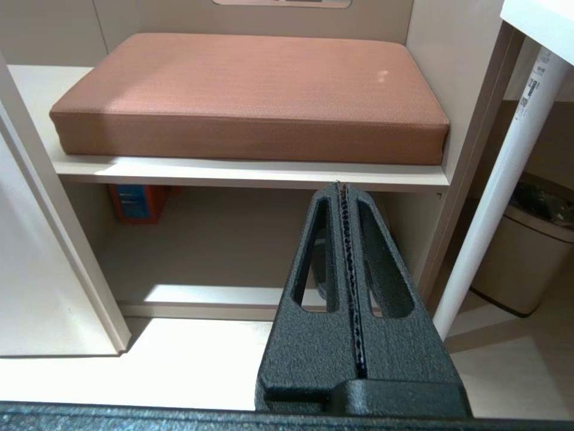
Q1. Please tell me the depth of pixel (513, 54) as seen from the camera.
A1. 51.2 centimetres

Q2. Which is farther from the spot the photo was taken from, pixel (65, 307) or pixel (34, 79)?
A2. pixel (34, 79)

Q3. how far away is the bin at (522, 263) from the camera in this shot
A3. 87.3 centimetres

Q4. Guess how far pixel (468, 240) is from the lens.
A4. 64.7 centimetres

Q5. Say how far pixel (65, 307) is from the bin at (522, 263).
A5. 99.3 centimetres

Q6. I'd like the distance from the camera to pixel (207, 50).
A6. 89.2 centimetres

Q7. Which object lies further away from the lens, pixel (409, 172) or pixel (243, 194)?
A7. pixel (243, 194)

Q8. What is the distance between pixel (409, 172) and pixel (468, 240), measured point to point?
A8. 15.6 centimetres

